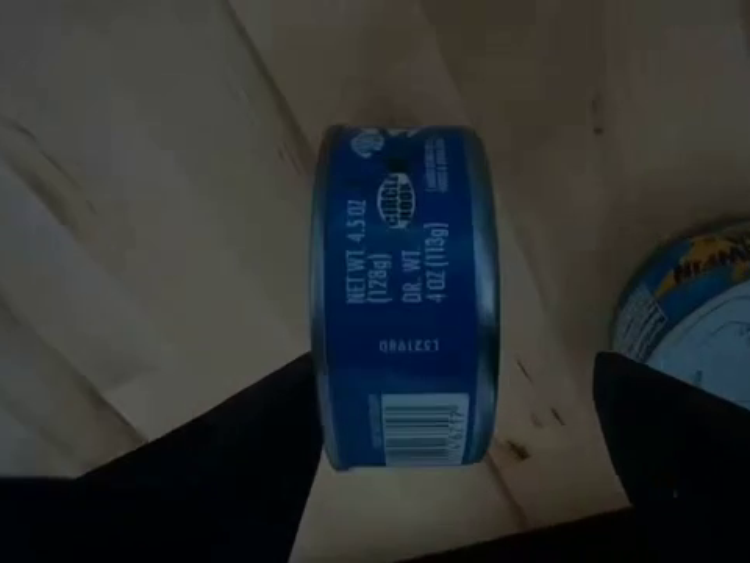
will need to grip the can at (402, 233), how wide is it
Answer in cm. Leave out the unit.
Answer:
3.3
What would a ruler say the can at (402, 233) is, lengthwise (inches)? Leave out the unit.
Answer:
2.7
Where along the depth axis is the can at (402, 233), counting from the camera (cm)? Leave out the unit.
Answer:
8.8
